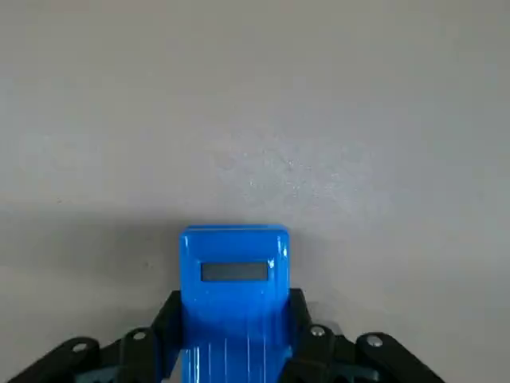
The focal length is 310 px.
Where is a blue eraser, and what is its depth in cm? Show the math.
Location: (236, 279)
Edges: (182, 304), (285, 303)
Size in pixels = √((285 − 182)² + (304 − 303)²) = 103 px
Real size ≈ 4.6 cm
Depth = focal length × real size ÷ size in pixels = 310 × 4.6 ÷ 103 = 13.8 cm
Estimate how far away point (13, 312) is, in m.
0.163
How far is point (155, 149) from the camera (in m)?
0.172
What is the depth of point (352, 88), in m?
0.179
